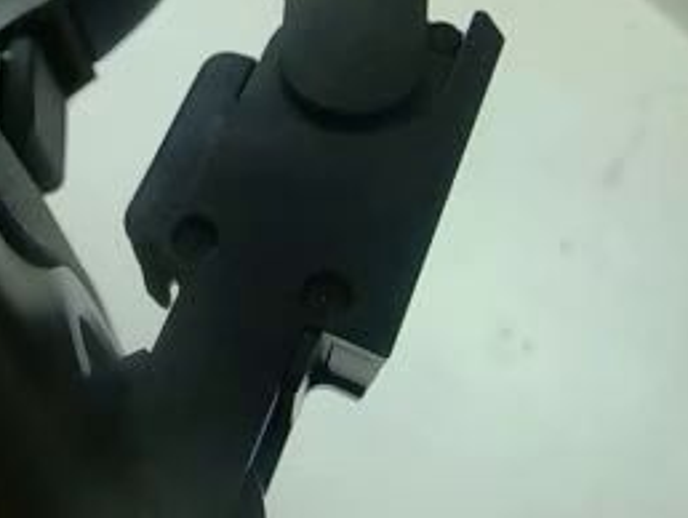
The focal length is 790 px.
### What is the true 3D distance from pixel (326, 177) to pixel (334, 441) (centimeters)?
about 27.9 cm

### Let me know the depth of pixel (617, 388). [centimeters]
about 29.3 cm

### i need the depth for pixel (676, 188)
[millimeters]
about 295 mm

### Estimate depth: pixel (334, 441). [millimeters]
about 348 mm

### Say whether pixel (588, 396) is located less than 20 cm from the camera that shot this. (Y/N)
N

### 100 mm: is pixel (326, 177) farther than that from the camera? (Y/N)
N

